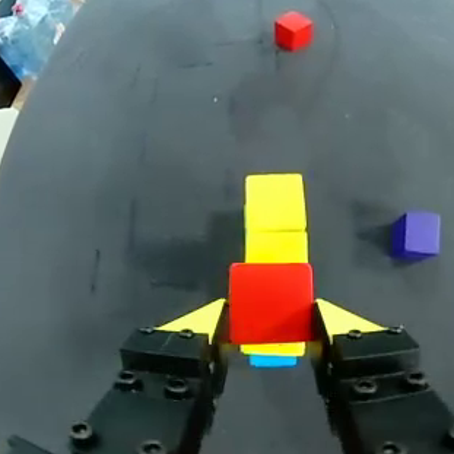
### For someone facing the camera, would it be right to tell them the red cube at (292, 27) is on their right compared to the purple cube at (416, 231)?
yes

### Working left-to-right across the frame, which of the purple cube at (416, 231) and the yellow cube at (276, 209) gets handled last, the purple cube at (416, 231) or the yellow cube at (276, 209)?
the purple cube

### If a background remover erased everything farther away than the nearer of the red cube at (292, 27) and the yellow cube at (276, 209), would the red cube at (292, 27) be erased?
yes

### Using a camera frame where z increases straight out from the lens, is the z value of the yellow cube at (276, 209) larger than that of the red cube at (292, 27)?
no

